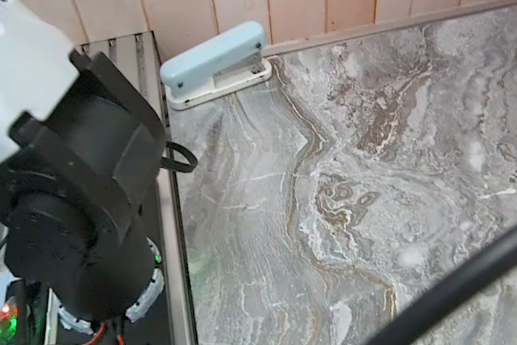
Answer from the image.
**How wide does the hand have to open to take the pale blue stapler?
Options: 2 cm | 1 cm | 5 cm**
5 cm

**What is the longest dimension of the pale blue stapler?
Options: 3 cm | 10 cm | 5 cm**
10 cm

